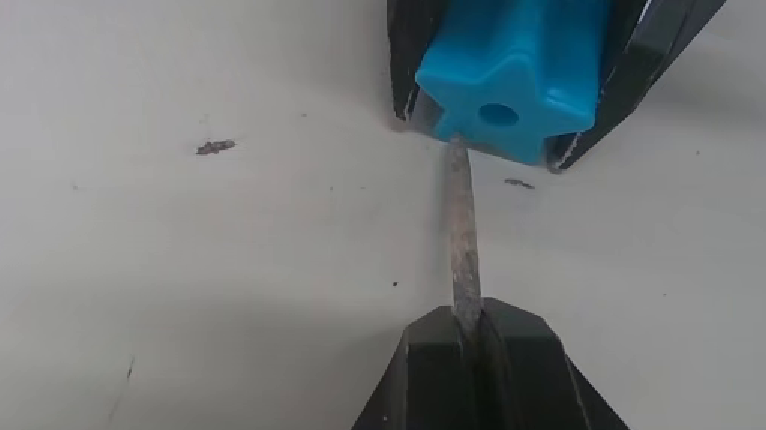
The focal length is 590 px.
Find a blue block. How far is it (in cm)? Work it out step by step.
Position in the image: (510, 68)
Edges: (442, 21), (600, 65)
Size in the image = sqrt((600 - 442)**2 + (65 - 21)**2) = 164 px
True size ~ 2.9 cm
Depth = focal length * true size / size in the image = 590 * 2.9 / 164 = 10.4 cm
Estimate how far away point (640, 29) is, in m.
0.095
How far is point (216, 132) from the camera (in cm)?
11.7
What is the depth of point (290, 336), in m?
0.105
